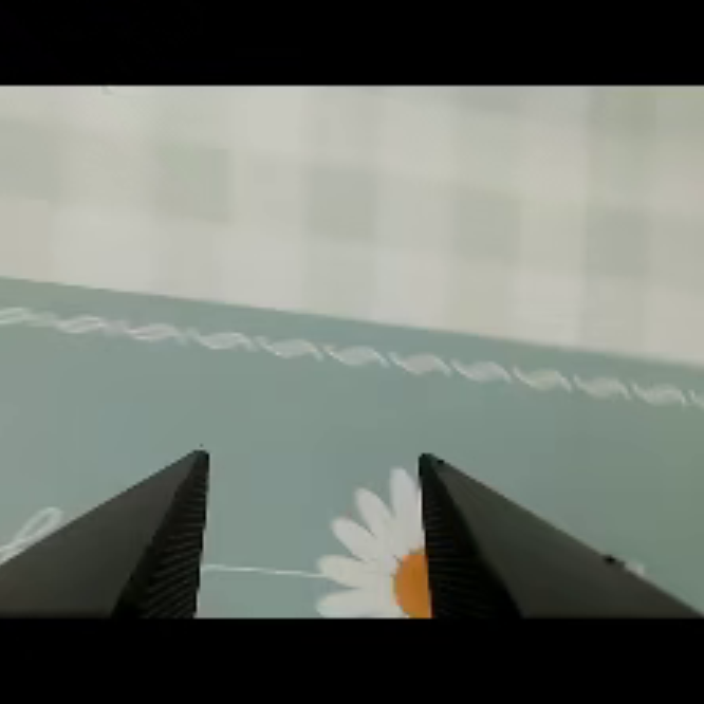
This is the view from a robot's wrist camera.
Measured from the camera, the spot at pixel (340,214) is 39.8 cm away.
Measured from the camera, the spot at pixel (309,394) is 39.3 cm away.
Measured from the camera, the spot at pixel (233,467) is 38.4 cm away.
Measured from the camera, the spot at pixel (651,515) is 42.8 cm away.
